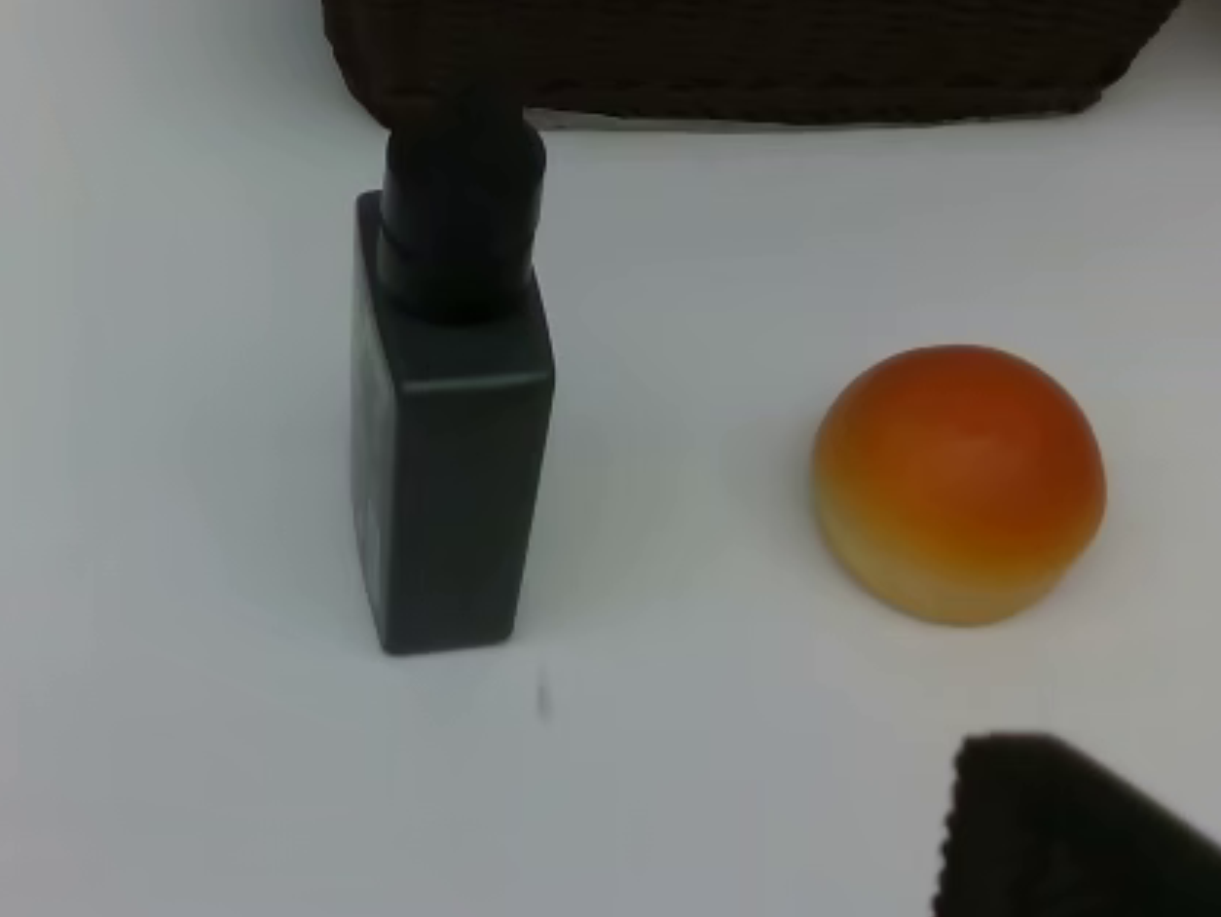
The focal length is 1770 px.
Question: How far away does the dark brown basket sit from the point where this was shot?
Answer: 49.5 cm

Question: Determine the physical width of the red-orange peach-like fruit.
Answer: 6.7 cm

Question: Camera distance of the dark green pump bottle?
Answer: 35.8 cm

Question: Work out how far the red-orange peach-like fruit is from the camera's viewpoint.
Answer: 41.6 cm

